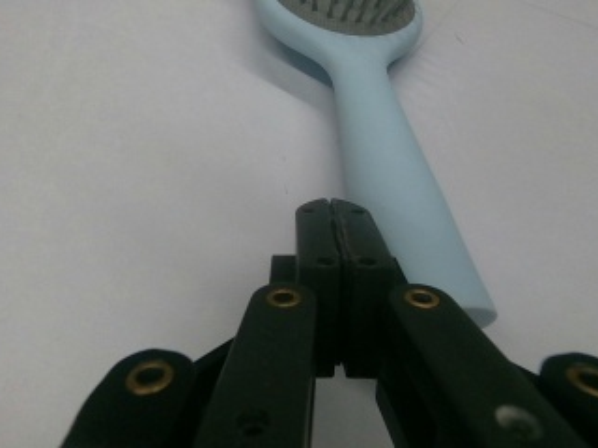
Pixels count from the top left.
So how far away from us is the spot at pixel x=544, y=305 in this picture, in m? Around 0.119 meters.
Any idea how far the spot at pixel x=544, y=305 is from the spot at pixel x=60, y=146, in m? Straight line: 0.166 meters.
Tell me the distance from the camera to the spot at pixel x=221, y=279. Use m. The depth is 0.119 meters.
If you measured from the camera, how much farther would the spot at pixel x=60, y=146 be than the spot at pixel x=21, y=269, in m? Estimated 0.024 meters.
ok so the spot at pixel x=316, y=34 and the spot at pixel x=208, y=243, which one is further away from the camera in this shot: It would be the spot at pixel x=316, y=34.
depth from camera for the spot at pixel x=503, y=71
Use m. Around 0.173 meters.
